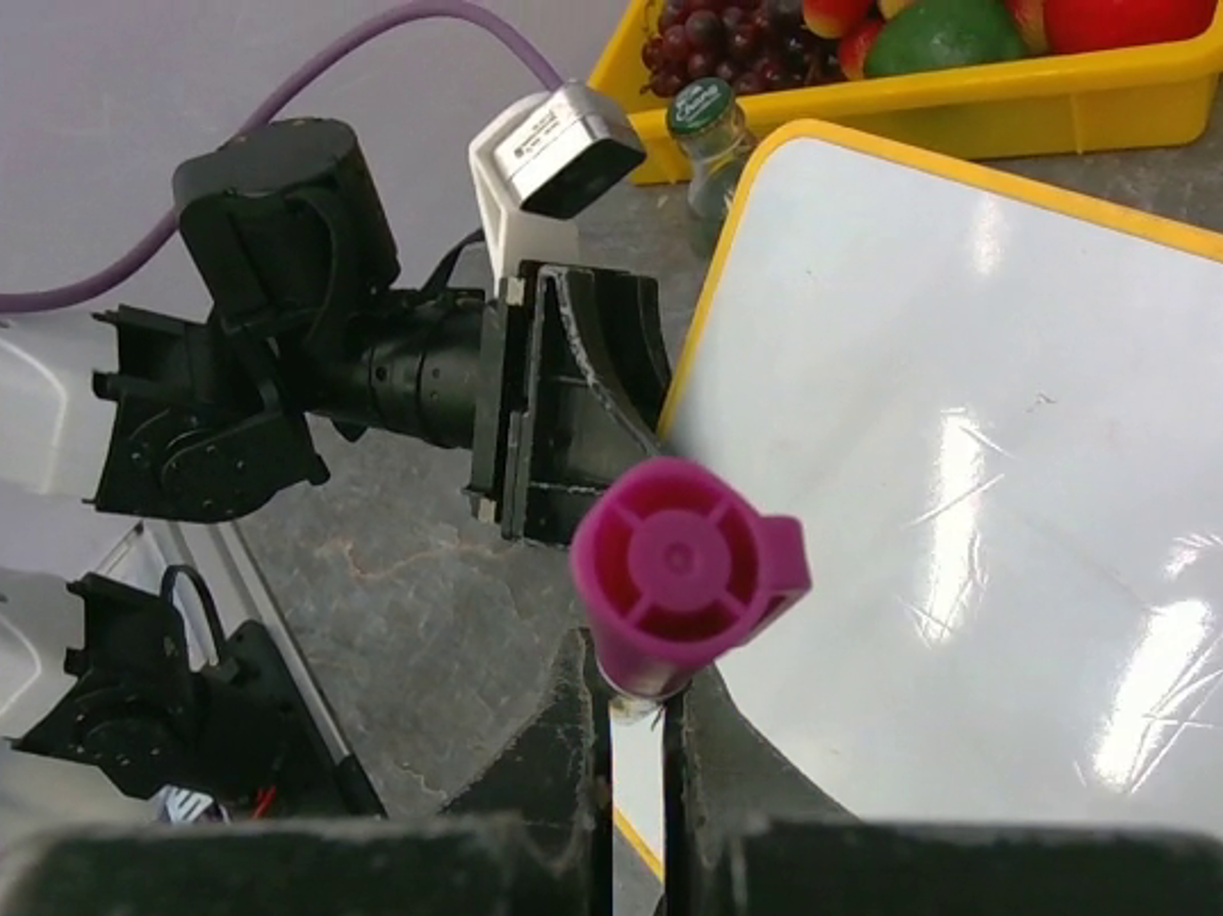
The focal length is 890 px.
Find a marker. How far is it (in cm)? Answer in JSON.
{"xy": [686, 573], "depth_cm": 6.7}
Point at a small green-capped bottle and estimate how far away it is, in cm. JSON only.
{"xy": [704, 126], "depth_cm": 32.9}
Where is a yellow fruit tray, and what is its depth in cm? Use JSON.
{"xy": [1000, 103], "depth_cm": 42.8}
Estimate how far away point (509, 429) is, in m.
0.32
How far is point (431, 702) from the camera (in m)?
0.50
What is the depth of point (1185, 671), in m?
0.20
